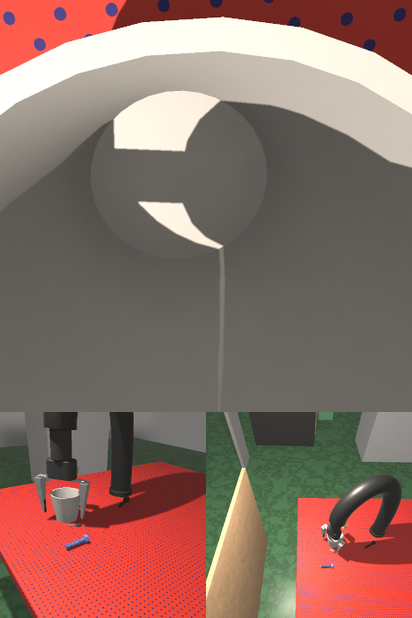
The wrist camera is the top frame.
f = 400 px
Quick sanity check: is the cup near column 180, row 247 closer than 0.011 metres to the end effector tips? no
